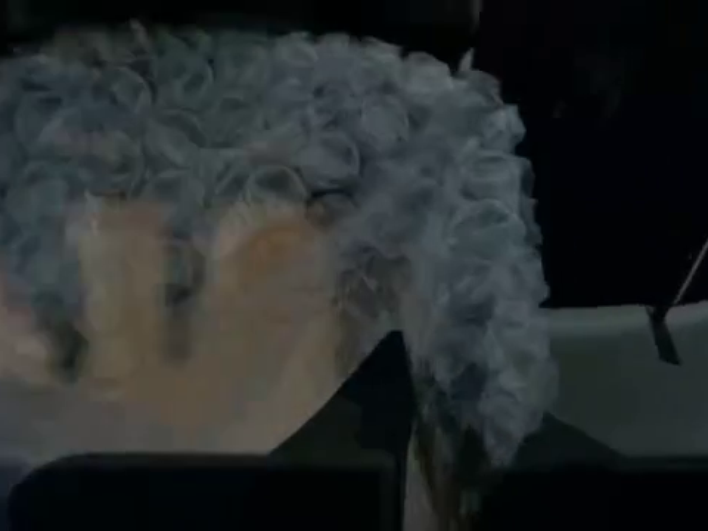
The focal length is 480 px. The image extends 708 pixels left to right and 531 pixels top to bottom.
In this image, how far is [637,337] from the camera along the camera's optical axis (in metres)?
1.51

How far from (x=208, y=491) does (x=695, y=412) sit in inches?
64.68

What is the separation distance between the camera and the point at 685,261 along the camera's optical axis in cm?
149.6

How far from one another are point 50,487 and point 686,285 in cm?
187.8

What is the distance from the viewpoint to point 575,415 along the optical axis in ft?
4.17

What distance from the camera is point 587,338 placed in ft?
4.87

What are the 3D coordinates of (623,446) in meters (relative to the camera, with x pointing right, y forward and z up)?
(0.695, 1.201, -0.467)

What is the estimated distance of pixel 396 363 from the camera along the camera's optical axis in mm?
87

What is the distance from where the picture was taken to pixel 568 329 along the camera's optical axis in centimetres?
151.3

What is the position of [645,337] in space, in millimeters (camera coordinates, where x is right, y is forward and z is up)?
(945, 1511, -232)

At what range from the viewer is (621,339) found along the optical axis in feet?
4.89

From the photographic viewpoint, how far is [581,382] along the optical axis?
1.35 meters

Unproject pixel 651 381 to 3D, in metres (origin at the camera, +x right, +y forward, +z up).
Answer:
(0.877, 1.372, -0.341)

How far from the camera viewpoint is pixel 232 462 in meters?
0.03
